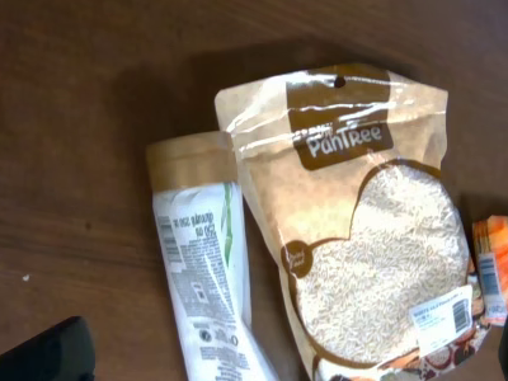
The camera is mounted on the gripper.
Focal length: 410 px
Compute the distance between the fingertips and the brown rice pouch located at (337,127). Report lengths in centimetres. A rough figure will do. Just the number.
19
